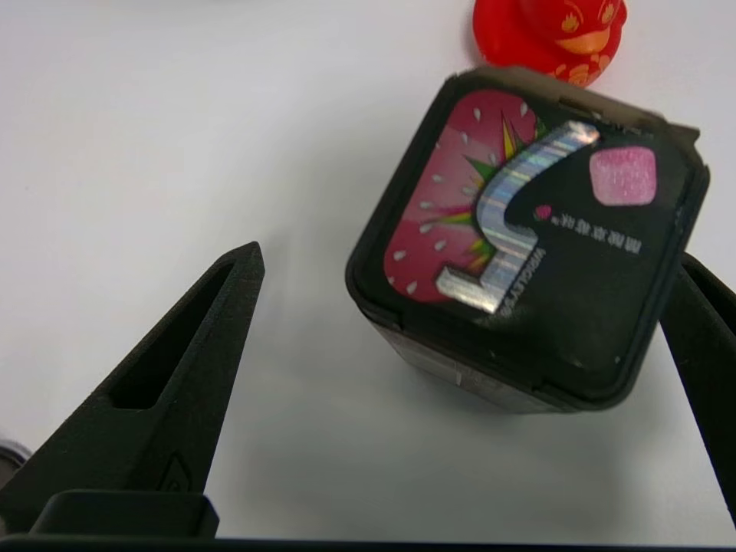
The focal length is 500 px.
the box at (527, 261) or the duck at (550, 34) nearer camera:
the box
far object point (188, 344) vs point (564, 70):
point (564, 70)
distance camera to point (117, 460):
2.6 in
